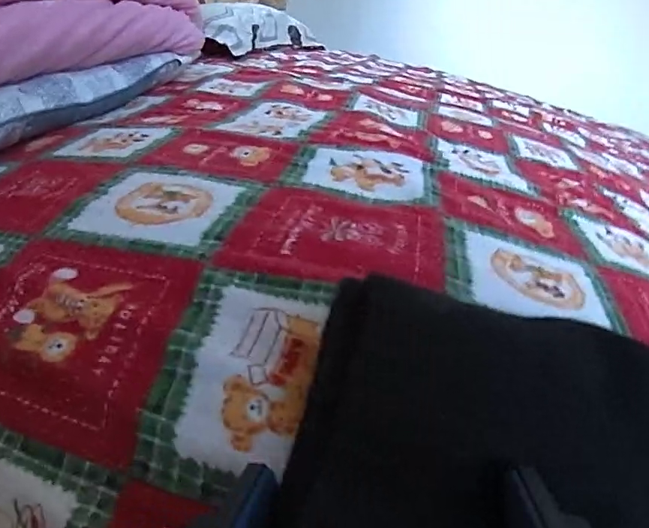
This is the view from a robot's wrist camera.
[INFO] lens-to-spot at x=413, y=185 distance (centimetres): 29
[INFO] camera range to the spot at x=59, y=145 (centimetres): 32
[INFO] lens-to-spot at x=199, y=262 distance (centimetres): 19
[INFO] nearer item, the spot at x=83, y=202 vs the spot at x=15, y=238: spot at x=15, y=238
